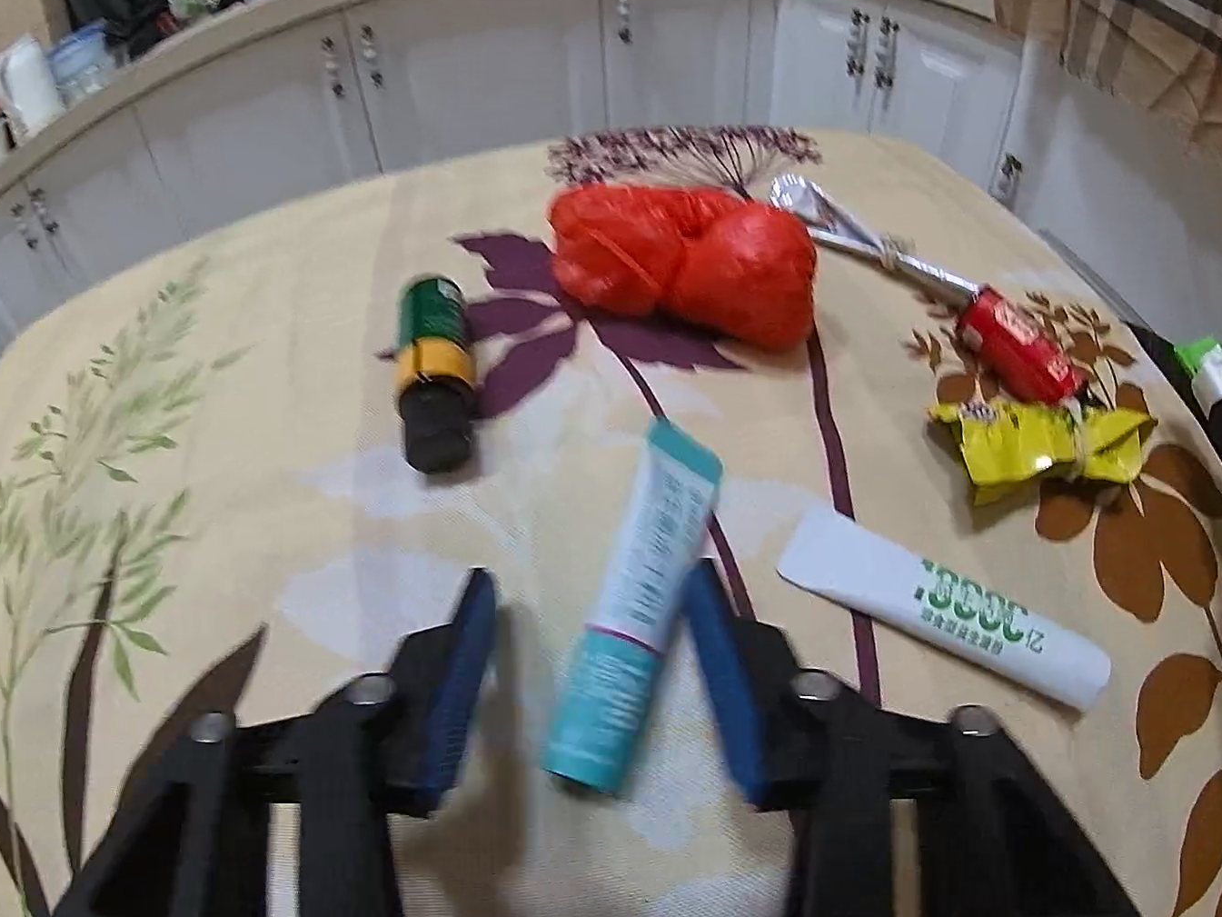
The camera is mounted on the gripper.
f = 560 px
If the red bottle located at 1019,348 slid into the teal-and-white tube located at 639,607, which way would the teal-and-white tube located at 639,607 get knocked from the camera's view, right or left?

left

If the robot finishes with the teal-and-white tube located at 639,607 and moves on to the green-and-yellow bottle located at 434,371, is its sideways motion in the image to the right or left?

left

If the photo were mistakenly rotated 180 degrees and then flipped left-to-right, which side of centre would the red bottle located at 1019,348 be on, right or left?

right

